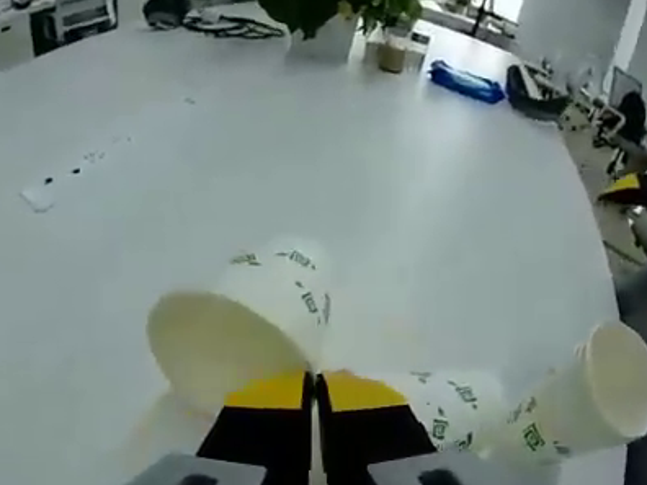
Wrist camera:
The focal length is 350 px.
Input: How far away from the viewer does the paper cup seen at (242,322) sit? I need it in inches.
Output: 4.4
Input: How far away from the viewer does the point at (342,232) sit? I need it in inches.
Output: 11.6
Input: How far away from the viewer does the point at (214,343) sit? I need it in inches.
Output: 4.7
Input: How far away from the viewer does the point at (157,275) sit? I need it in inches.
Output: 9.1
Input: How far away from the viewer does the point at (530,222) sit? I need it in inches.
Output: 14.1
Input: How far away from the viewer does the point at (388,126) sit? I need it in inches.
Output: 18.0
